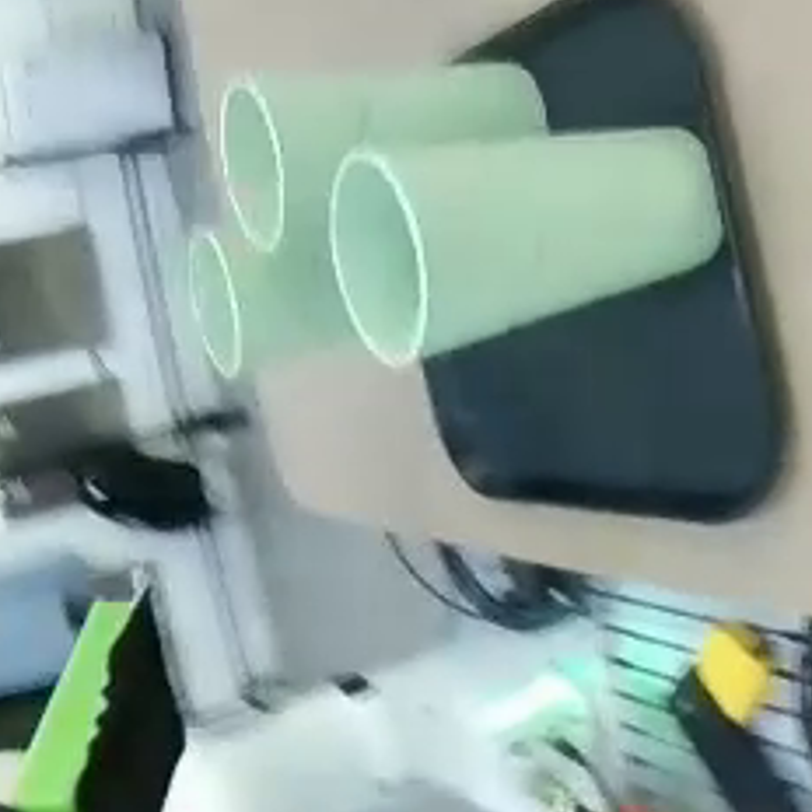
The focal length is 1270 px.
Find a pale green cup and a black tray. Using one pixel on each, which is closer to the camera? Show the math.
Pale green cup: pixel (460, 239), depth ≈ 48.2 cm
Black tray: pixel (631, 404), depth ≈ 65.5 cm
Depths: 48.2 < 65.5
Answer: pale green cup
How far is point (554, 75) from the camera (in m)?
0.66
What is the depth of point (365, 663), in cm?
374.6
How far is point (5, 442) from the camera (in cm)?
403.8
